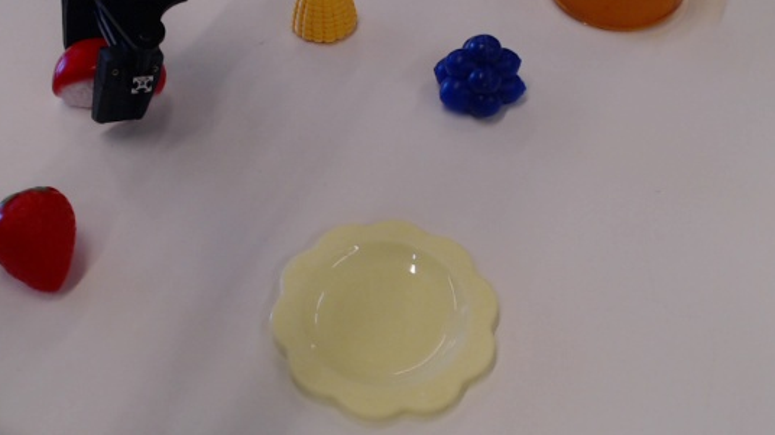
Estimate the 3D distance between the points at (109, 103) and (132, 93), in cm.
1.6
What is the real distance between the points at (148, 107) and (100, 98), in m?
0.025
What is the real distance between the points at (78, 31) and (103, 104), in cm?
6.5
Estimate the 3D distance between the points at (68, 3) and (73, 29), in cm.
1.8
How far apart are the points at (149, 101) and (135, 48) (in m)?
0.049
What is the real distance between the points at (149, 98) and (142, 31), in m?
0.046
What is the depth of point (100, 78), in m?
0.439
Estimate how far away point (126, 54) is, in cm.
42.5
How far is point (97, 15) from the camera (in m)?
0.460
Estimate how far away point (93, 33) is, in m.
0.494
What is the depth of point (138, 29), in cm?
41.9
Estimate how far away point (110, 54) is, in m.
0.424
